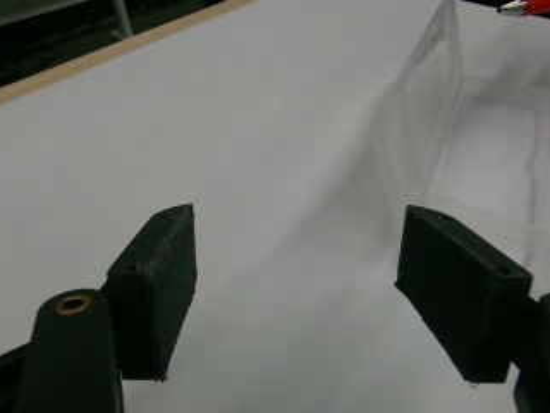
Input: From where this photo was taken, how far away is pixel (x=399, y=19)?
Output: 48.3 centimetres
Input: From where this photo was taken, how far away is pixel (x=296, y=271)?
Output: 21.5 centimetres
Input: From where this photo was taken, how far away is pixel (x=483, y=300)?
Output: 7.2 centimetres
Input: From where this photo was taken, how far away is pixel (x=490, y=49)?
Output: 41.6 centimetres
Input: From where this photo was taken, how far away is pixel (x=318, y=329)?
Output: 19.0 centimetres
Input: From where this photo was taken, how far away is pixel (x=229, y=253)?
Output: 22.4 centimetres
